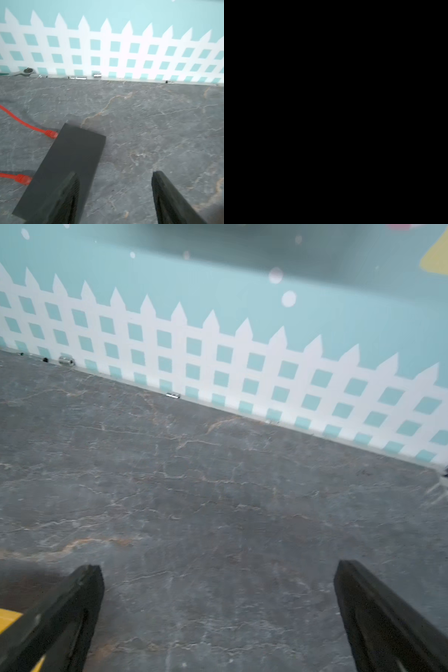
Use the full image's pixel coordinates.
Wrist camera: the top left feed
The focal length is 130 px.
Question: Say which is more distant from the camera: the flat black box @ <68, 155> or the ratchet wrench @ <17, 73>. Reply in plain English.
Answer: My answer is the ratchet wrench.

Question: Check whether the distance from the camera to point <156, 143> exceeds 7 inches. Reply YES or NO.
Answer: YES

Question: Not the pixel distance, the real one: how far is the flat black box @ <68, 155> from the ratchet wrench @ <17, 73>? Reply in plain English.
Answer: Approximately 13.4 inches.

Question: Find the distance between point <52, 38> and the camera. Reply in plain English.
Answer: I'd say 13.8 inches.

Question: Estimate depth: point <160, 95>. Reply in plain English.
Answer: 15.8 inches from the camera.

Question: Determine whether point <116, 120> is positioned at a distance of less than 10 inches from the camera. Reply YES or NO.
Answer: NO

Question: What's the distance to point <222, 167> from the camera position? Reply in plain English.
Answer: Roughly 11.4 inches.

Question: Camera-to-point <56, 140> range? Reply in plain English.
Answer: About 10.4 inches from the camera.

